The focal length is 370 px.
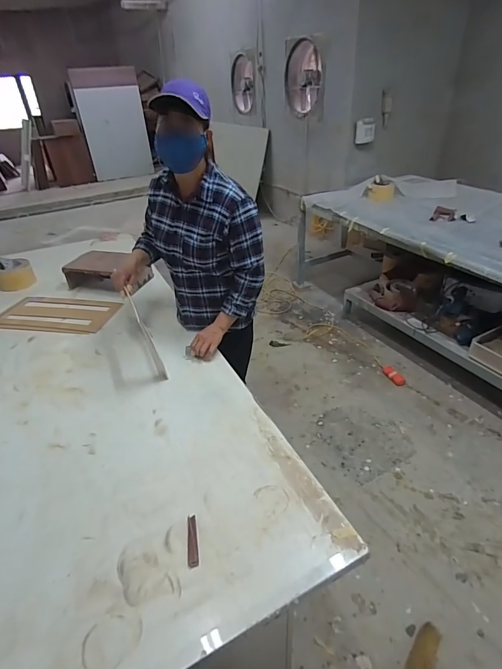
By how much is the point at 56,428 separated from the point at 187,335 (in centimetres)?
58.3

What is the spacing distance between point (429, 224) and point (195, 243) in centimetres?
184.9

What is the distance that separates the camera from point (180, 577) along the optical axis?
2.452 ft

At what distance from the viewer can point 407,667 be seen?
3.970 feet

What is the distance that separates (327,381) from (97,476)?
5.523 ft

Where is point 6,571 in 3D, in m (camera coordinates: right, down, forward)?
(-0.522, 0.507, 0.793)

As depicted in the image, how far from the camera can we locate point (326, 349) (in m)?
2.68

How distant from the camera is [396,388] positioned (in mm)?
2311

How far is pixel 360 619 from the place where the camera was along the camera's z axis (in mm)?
1326

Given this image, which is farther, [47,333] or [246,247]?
[47,333]

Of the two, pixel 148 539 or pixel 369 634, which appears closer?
pixel 148 539

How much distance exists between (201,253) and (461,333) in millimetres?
1710

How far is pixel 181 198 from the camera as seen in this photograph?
1.27 metres

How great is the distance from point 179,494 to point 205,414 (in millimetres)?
263

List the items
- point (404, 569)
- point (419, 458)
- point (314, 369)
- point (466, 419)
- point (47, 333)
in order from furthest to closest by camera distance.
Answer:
point (314, 369), point (466, 419), point (419, 458), point (47, 333), point (404, 569)

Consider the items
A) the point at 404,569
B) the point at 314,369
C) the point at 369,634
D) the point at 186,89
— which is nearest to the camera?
the point at 186,89

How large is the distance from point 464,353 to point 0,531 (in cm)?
226.0

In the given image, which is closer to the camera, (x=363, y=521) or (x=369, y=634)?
(x=369, y=634)

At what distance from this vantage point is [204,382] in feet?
4.08

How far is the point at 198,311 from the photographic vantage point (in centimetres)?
145.9

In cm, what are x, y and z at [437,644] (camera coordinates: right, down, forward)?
(62.5, 103.6, 123.9)

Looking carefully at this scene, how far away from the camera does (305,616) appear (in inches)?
52.50

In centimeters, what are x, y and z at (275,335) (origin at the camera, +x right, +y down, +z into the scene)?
(19.3, 1.1, 289.1)
